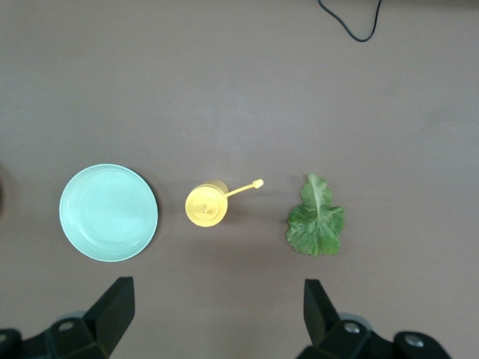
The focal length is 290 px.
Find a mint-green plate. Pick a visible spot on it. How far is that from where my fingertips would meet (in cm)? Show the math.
Where the fingertips would meet: pixel (222, 286), depth: about 16.4 cm
Mint-green plate: pixel (108, 209), depth: about 59.4 cm
Forward = object depth - fingertip depth = 59.4 - 16.4 = 43.0 cm
Right of the fingertips: about -26.2 cm
Down from the fingertips: about -0.1 cm
Distance = sqrt(forward^2 + right^2 + down^2) = sqrt(43.0^2 + (-26.2)^2 + (-0.1)^2) = 50.4 cm
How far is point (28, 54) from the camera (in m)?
0.578
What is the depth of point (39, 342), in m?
0.104
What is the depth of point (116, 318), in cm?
12.7
